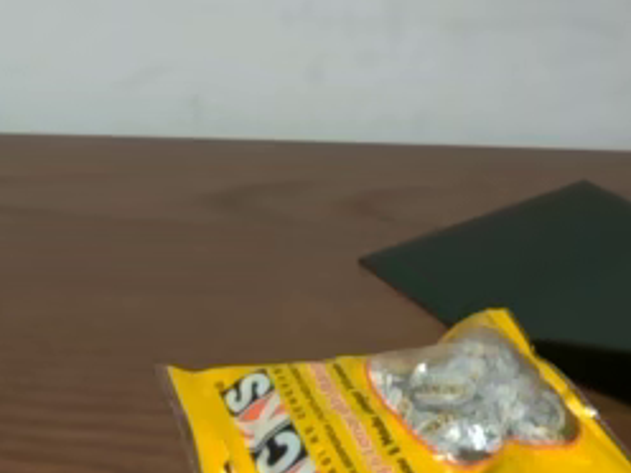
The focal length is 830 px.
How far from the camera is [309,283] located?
0.456 meters

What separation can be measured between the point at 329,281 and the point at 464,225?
0.111 meters

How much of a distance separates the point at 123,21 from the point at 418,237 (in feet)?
0.879

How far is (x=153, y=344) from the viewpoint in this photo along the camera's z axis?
1.317 feet

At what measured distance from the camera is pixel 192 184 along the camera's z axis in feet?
1.840

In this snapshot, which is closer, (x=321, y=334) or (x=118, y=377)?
(x=118, y=377)

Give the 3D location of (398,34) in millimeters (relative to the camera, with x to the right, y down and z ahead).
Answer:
(59, -145, 603)

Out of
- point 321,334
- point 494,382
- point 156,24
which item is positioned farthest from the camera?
point 156,24

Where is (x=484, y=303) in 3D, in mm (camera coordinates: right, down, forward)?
(89, 36, 443)

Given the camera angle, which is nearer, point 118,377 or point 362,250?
point 118,377

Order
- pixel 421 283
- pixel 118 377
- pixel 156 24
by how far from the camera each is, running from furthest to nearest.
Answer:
pixel 156 24, pixel 421 283, pixel 118 377

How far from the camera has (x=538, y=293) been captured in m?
0.456

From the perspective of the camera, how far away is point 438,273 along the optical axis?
471 millimetres

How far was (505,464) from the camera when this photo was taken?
0.304m

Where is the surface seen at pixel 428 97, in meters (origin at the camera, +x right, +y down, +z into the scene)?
(0.084, -0.103, 0.628)

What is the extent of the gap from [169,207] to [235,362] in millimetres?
167

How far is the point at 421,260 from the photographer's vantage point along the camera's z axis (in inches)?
18.96

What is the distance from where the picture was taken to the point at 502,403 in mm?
323

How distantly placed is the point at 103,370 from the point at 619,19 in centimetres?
44.1

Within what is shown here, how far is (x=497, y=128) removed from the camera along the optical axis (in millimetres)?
640

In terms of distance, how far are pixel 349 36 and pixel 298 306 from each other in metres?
0.249

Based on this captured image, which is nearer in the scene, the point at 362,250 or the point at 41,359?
the point at 41,359

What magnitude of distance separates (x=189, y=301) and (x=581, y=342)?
197 millimetres
